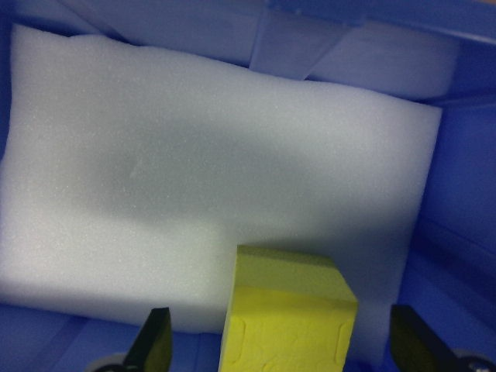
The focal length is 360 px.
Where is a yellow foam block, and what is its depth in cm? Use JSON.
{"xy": [291, 314], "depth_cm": 17.5}
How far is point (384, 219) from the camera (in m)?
0.227
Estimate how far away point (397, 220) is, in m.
0.227
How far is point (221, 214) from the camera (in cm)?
22.3
